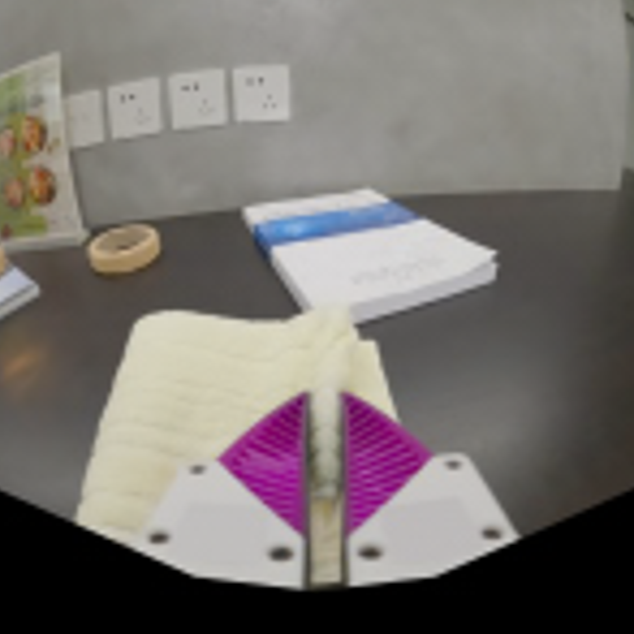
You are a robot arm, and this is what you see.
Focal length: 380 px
> The point at (88, 381) — depth?
The camera is 26.6 cm from the point at (88, 381).
> Does the point at (437, 45) sit beyond the 22 cm mark from the camera?
Yes
> Does the point at (614, 286) or the point at (437, 196) sit farther from the camera?
It would be the point at (437, 196).
> Tell which is farther away: the point at (196, 519) or the point at (84, 127).
The point at (84, 127) sits farther back.
> If I'm looking through this camera, how far away is the point at (187, 75)?
45.8 cm, roughly.
> Now find how far the point at (187, 75) is from the point at (88, 381).
~45.8 cm
